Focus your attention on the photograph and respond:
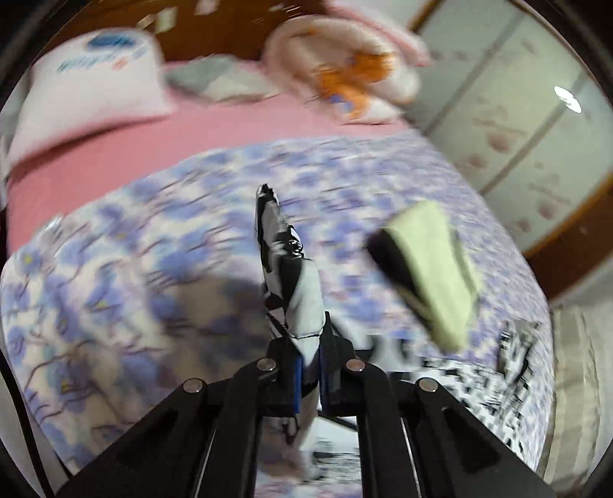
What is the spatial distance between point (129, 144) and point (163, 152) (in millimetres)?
78

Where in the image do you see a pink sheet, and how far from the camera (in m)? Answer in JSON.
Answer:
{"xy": [230, 130], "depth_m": 0.412}

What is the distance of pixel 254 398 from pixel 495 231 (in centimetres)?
142.1

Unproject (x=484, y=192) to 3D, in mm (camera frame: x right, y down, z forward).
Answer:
(1546, -581, 1547)

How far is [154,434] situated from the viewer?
44 mm

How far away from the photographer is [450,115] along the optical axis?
4.707ft

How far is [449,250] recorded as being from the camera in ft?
1.51

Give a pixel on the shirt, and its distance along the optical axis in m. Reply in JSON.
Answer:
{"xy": [479, 387], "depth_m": 0.335}

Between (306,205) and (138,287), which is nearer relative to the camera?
(138,287)

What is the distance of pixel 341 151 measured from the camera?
53.0 cm

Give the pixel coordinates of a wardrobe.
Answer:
(517, 115)

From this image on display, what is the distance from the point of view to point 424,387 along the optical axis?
0.06 metres

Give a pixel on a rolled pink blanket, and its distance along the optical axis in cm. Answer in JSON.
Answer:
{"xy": [345, 65], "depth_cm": 59.3}

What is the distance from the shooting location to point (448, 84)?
1.28 metres

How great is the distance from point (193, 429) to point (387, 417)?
0.05 m

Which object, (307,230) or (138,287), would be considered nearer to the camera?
(138,287)

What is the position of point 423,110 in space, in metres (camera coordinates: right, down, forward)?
(1.029, -1.299, 1.565)

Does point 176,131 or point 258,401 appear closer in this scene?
point 258,401

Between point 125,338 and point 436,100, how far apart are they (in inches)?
90.90

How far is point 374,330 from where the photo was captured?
12.59 inches

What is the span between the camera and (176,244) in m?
0.26
